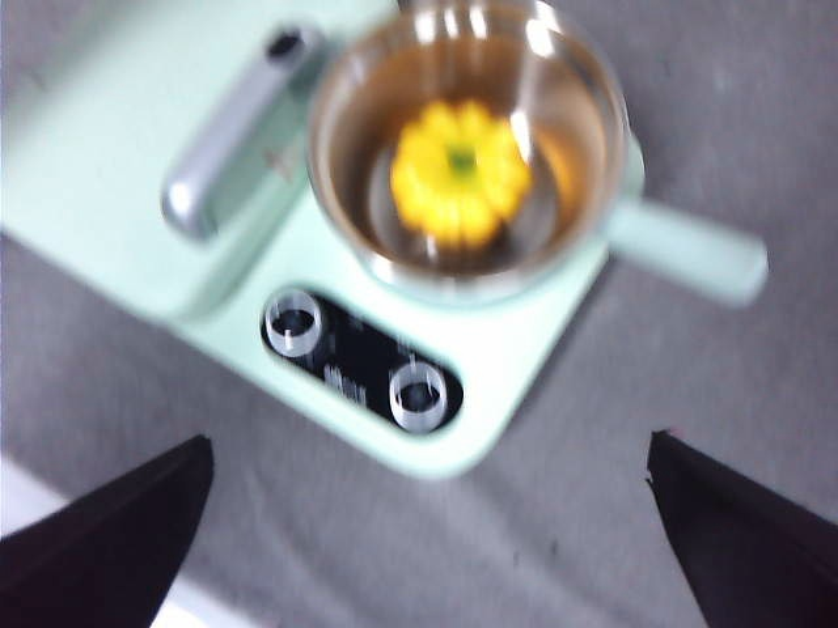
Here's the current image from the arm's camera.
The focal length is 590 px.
How far left or right of the fingertips is the knob at pixel (417, 385) in centimeters? Just the number. Positive means right.
Answer:
-0.8
How far forward along the gripper's axis does the knob at pixel (417, 385) sit relative to the gripper's fingertips in centimeters? Just the number.
Answer:
19.5
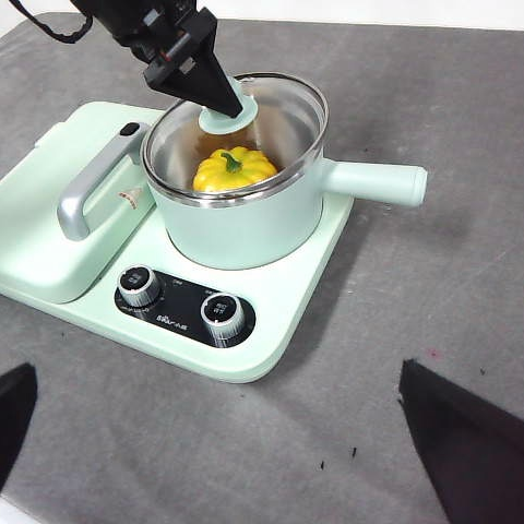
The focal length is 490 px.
How far left or right of the fingertips is the knob at pixel (139, 286) in centimeters? Just the number. Use signs: + is right.
Answer:
-6.8
How far forward along the gripper's axis does the knob at pixel (139, 286) sit relative to the gripper's fingertips in centimeters? Just the number.
Answer:
28.3
